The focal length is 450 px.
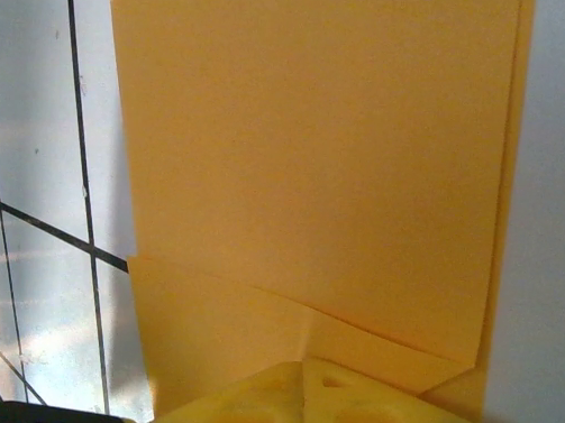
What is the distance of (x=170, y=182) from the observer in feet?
0.384

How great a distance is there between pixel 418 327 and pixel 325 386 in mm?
20

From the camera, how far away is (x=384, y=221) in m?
0.075

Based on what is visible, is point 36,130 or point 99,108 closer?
point 99,108

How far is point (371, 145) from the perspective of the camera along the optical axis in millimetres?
75

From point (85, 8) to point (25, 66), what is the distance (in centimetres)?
5.6

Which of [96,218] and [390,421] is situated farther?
[96,218]

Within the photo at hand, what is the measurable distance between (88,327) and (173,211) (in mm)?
84

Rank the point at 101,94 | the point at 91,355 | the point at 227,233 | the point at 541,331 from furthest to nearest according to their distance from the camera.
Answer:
the point at 91,355, the point at 101,94, the point at 227,233, the point at 541,331

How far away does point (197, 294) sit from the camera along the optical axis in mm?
116

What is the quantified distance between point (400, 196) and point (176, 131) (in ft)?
0.205

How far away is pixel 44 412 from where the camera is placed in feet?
0.433

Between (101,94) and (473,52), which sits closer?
(473,52)

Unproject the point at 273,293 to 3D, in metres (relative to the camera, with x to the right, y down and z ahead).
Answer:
(-0.002, 0.018, 0.096)

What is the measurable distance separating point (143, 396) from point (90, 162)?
8.1 centimetres

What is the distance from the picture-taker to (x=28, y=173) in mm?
188

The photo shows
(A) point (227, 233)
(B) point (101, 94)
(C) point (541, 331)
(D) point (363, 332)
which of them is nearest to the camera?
(C) point (541, 331)

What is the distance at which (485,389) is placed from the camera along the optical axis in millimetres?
68

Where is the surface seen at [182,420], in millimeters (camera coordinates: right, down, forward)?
(-15, 32, 67)

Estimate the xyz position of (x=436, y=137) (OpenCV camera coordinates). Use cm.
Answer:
(2.3, -1.1, 6.7)

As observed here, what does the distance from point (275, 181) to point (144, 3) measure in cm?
6.1

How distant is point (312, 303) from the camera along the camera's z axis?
3.50 inches

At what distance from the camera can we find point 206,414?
0.225ft
